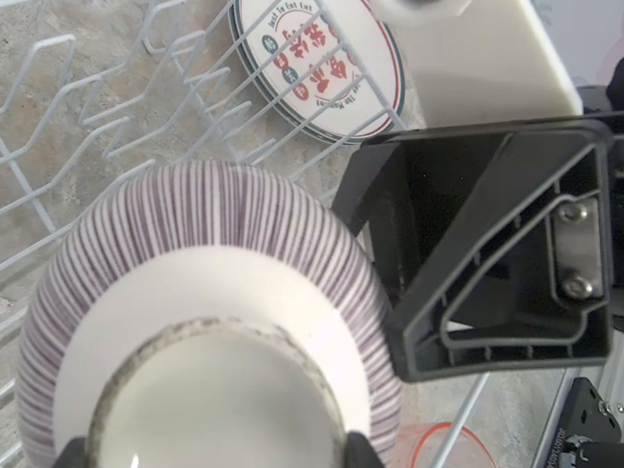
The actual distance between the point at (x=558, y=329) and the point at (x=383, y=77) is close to 15.0in.
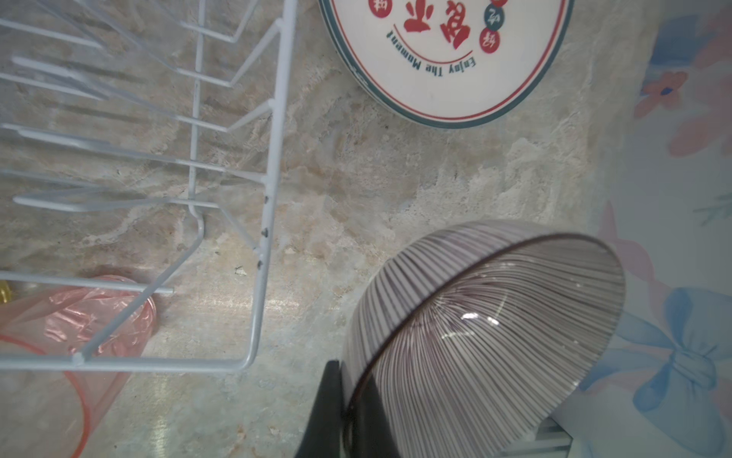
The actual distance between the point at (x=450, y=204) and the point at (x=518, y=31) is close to 5.5in.
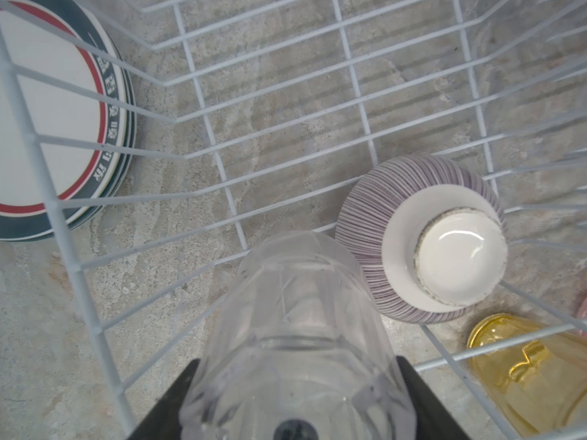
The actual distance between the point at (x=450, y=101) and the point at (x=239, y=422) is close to 9.6in.
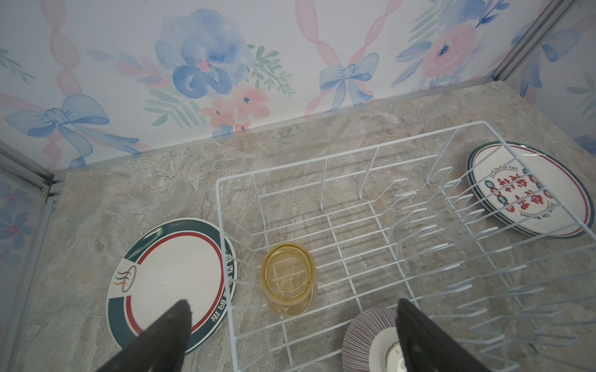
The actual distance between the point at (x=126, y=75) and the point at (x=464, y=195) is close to 25.7in.
